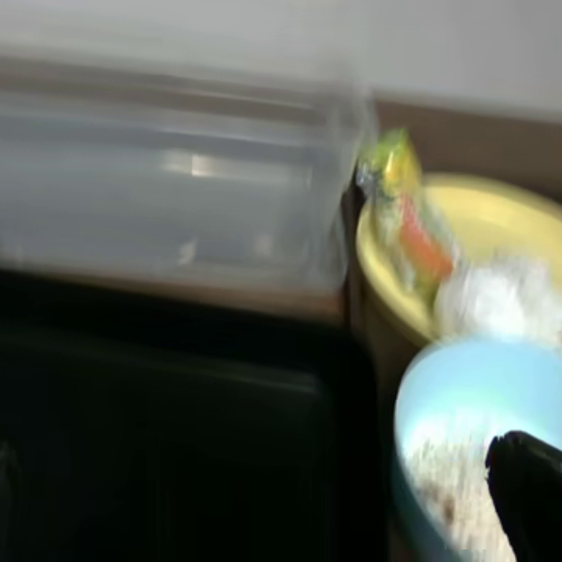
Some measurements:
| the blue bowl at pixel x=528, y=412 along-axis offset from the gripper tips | 134 mm. |
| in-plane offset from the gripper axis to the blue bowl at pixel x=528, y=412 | Right by 144 mm and down by 103 mm. |
